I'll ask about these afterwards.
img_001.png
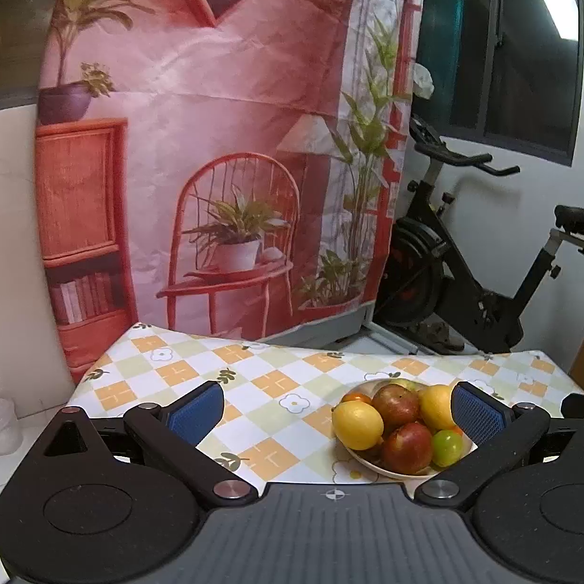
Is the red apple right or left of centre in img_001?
Right
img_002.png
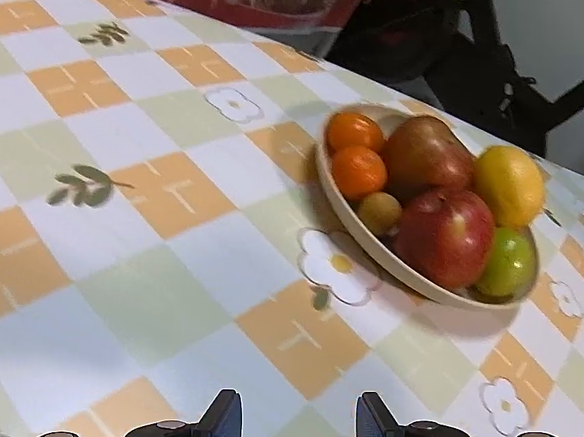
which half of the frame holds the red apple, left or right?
Right
